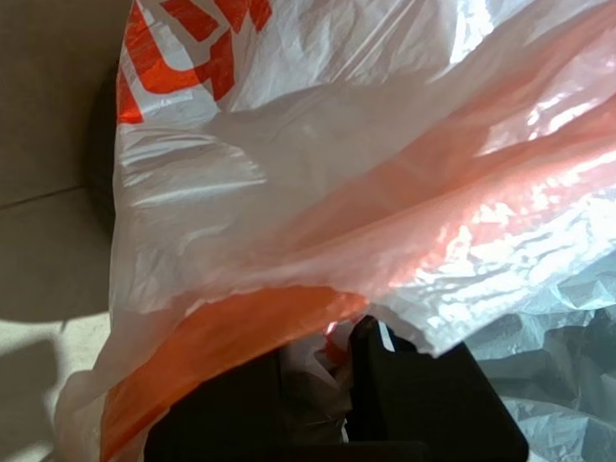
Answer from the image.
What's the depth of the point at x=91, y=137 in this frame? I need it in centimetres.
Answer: 36.9
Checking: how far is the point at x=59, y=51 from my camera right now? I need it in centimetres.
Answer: 33.5
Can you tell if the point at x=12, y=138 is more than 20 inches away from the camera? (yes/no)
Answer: no
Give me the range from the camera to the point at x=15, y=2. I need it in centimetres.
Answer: 30.7
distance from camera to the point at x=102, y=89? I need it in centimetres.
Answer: 36.5
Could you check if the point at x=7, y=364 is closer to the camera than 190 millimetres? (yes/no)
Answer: no
